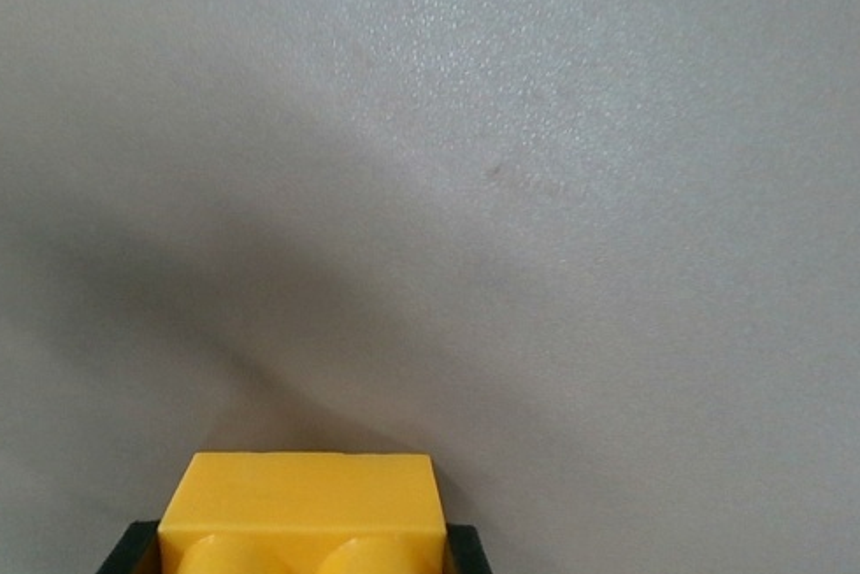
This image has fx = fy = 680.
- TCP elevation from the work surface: 0.020 m
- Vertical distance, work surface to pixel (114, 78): 0.000 m
